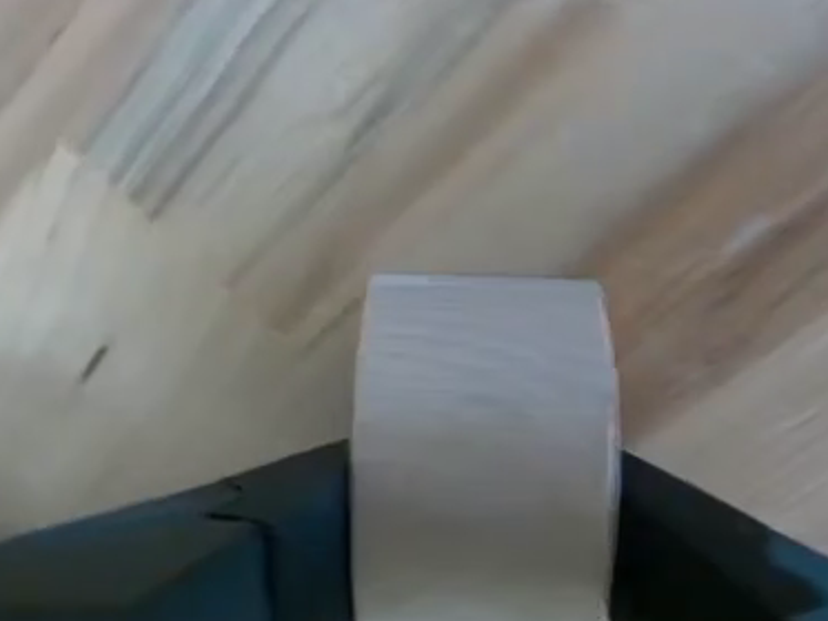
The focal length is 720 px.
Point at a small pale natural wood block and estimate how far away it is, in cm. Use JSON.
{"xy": [487, 393], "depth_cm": 8.6}
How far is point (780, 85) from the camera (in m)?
0.086
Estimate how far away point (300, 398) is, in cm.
10.7
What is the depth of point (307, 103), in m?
0.090
